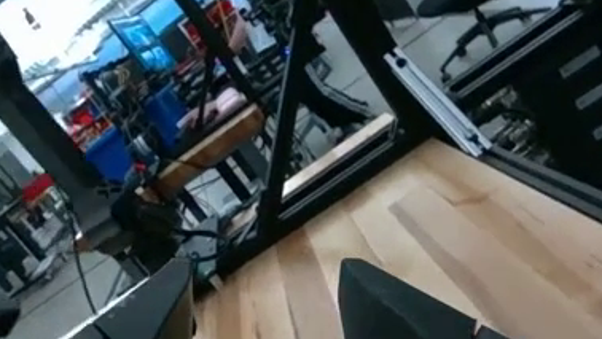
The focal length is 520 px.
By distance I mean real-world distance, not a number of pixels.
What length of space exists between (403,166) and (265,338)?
0.858 feet

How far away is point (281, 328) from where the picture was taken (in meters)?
0.477

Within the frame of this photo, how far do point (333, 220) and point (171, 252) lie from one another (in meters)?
0.216

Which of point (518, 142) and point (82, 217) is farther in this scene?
point (518, 142)

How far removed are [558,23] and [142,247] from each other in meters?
0.561

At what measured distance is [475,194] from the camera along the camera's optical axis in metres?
0.480

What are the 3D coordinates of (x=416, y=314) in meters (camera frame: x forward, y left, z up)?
(0.081, -0.017, -0.022)

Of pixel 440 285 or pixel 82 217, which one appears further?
pixel 82 217

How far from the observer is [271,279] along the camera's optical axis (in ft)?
1.884

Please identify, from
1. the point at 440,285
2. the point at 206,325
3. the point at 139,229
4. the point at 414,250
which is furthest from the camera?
the point at 139,229

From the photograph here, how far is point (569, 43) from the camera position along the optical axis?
0.622m

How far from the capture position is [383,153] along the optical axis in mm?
636

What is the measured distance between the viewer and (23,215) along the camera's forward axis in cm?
496.3

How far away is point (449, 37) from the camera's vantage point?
3480mm

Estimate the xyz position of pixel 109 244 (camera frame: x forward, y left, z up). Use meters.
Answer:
(0.612, 0.238, -0.093)

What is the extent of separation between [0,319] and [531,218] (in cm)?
38.8

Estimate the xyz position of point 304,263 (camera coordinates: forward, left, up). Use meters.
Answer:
(0.562, -0.003, -0.102)

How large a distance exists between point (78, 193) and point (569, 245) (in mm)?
488

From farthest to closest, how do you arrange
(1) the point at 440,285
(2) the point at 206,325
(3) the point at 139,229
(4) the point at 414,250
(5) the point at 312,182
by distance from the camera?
1. (5) the point at 312,182
2. (3) the point at 139,229
3. (2) the point at 206,325
4. (4) the point at 414,250
5. (1) the point at 440,285

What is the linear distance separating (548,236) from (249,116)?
1.323 m

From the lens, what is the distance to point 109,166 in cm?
190.1

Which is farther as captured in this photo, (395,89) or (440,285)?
(395,89)

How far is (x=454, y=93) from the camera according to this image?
2.117 ft
